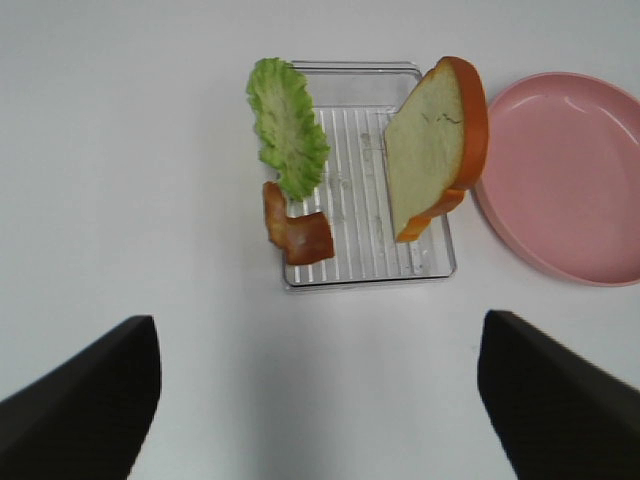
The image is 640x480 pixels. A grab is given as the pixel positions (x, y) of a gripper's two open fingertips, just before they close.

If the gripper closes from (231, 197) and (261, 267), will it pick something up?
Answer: No

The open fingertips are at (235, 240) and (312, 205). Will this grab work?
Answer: Yes

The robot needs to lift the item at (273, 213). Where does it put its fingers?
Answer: [[244, 219], [301, 221]]

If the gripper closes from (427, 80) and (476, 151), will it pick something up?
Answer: No

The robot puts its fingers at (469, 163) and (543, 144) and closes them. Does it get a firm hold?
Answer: No

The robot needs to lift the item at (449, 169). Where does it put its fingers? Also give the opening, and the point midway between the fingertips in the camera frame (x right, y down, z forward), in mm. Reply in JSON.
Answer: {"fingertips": [[405, 92], [486, 90]], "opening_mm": 63, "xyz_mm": [93, -92, 360]}

